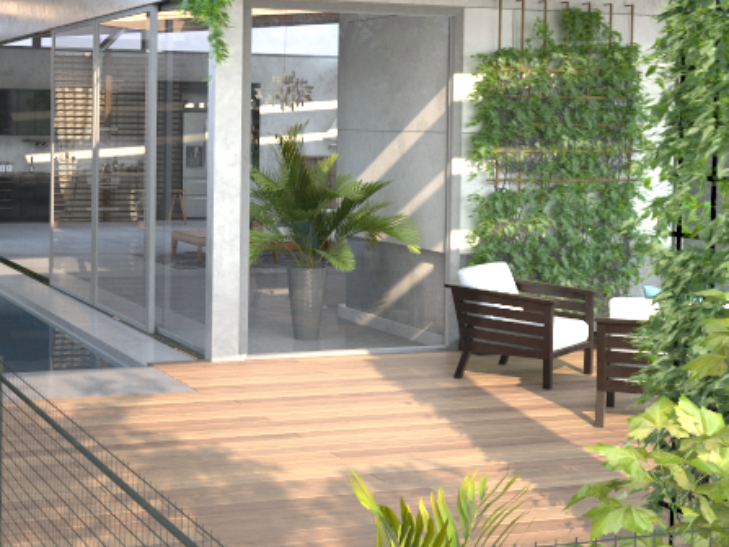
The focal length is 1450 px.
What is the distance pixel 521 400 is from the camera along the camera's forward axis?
369 inches

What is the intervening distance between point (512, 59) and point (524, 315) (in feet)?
7.66

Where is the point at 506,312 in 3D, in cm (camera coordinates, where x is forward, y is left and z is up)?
(990, -95, -26)

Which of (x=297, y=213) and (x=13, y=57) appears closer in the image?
(x=297, y=213)

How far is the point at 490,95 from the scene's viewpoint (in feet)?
36.6

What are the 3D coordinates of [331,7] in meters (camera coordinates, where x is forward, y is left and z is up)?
(10.66, 0.24, 1.97)

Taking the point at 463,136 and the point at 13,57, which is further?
the point at 13,57

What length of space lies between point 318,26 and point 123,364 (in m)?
2.92

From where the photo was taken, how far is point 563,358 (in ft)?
36.5

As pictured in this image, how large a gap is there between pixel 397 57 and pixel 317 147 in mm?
946

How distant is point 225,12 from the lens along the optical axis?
10.0 meters

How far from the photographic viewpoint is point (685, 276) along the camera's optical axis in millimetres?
5595

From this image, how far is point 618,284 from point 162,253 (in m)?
3.69

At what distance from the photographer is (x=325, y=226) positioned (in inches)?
427

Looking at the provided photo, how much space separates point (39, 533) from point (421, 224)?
18.5 feet

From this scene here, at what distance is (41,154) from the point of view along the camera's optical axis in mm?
24983

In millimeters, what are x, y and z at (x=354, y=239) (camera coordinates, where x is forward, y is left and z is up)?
(10974, 77, 261)

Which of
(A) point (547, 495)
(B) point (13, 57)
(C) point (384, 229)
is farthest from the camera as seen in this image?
(B) point (13, 57)

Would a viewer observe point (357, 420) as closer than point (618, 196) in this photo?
Yes

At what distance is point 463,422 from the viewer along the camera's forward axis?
8657 mm

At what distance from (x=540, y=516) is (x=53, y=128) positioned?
9.67 meters

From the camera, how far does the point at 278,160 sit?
34.9 feet

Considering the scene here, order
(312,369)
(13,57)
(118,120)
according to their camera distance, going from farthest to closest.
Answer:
(13,57), (118,120), (312,369)
